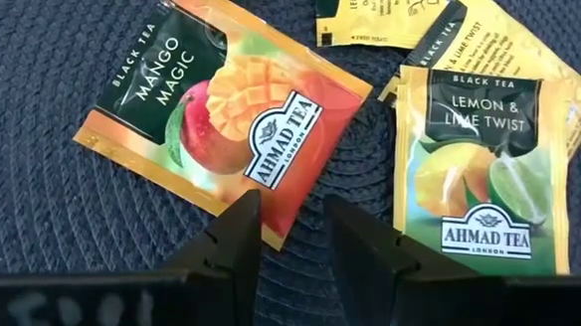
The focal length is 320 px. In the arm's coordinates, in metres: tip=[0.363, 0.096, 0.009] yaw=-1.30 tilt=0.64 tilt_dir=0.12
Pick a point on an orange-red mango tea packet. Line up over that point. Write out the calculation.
Orange-red mango tea packet: pixel (218, 116)
Spot straight below the gripper: (295, 206)
Offset right in the picture: about -0.026 m
Offset up in the picture: about 0.028 m
Picture right, in the arm's axes = (cos(yaw), sin(yaw)) = (cos(-1.30), sin(-1.30)) = (0.267, -0.964)
Picture up, in the arm's axes = (-sin(yaw), cos(yaw)) = (0.964, 0.267)
Move = offset right * picture right + offset up * picture up = -0.026 * (0.267, -0.964) + 0.028 * (0.964, 0.267) = (0.020, 0.033) m
Goal = tip + move = (0.363, 0.096) + (0.020, 0.033) = (0.383, 0.129) m
Length of the move = sqrt(0.020^2 + 0.033^2) = 0.039 m
Lined up before moving (within 0.02 m)? 0.039 >= 0.02, so no
